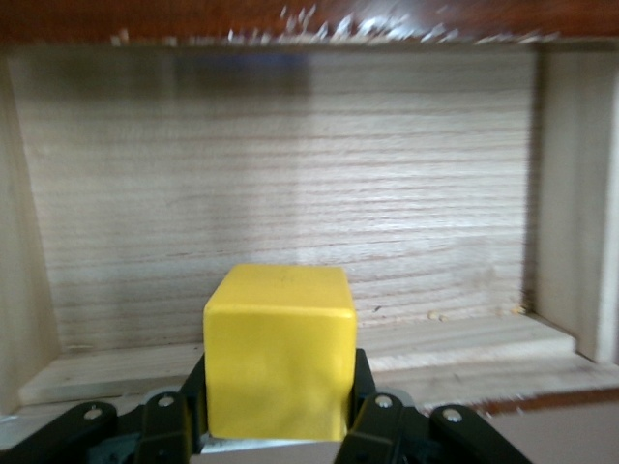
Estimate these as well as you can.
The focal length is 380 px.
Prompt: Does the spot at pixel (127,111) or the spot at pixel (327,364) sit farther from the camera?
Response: The spot at pixel (127,111)

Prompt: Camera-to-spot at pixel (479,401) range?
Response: 6.8 inches

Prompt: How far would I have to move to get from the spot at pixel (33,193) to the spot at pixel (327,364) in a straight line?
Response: 7.1 inches

